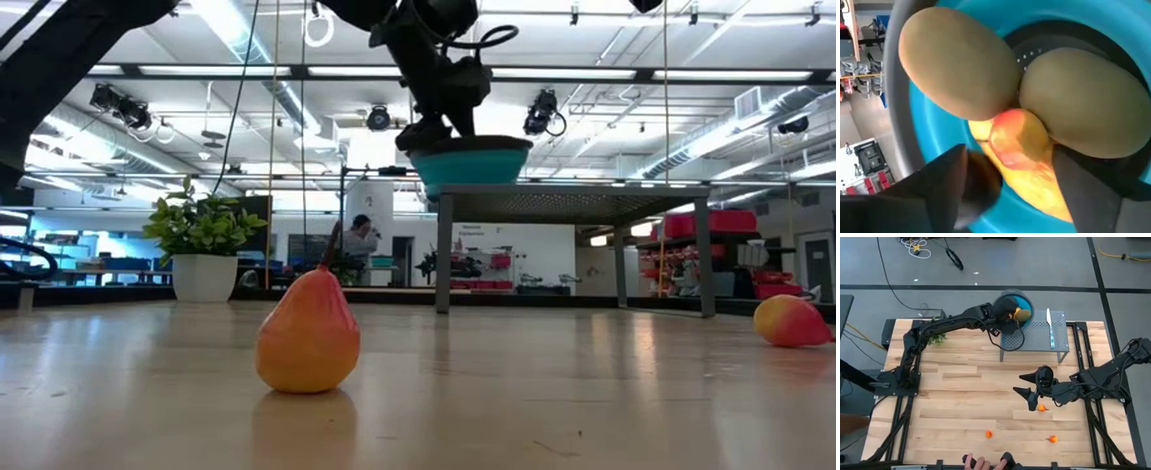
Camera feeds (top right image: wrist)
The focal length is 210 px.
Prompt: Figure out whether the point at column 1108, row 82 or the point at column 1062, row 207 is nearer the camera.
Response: the point at column 1108, row 82

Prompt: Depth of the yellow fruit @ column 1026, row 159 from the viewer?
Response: about 106 mm

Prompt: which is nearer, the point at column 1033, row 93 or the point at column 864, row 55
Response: the point at column 1033, row 93

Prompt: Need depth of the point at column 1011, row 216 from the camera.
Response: about 175 mm

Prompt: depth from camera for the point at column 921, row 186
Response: about 63 mm

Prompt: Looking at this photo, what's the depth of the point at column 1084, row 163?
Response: about 81 mm

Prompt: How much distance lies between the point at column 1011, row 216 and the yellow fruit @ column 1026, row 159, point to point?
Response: about 92 mm

